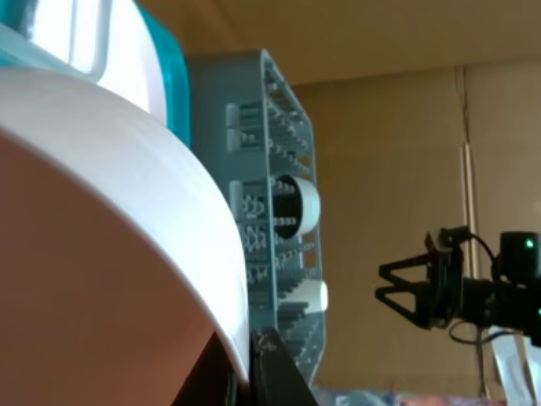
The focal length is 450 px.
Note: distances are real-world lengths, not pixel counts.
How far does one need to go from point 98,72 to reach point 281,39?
0.567 metres

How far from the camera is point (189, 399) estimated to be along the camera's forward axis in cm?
6.3

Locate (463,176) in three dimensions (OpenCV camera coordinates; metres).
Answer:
(0.470, -0.065, 1.115)

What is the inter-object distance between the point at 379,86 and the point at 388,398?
0.835 metres

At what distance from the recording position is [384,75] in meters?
1.160

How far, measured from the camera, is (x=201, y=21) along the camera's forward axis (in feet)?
1.985

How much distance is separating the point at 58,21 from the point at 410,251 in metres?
0.993

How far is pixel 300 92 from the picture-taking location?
120.4 centimetres

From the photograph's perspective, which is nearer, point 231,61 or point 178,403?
point 178,403

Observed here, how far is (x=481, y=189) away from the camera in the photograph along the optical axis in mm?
1109

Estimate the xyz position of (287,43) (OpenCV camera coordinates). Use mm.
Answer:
(32, -318, 881)

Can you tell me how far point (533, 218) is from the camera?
1084mm

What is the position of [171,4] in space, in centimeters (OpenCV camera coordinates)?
(-11.7, -23.3, 51.1)

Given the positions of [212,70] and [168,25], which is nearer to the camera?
[168,25]

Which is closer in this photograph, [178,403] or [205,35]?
[178,403]

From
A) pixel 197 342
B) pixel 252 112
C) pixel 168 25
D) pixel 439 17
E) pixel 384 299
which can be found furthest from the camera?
pixel 439 17

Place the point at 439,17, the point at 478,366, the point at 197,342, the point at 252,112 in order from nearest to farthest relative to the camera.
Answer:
the point at 197,342, the point at 252,112, the point at 439,17, the point at 478,366

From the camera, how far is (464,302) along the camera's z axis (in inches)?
22.72

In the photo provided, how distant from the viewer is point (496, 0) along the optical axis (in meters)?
0.761

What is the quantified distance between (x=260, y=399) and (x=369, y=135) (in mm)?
1145

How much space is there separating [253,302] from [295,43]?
0.561 metres

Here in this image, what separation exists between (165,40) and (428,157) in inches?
32.59

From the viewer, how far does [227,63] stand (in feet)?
1.877
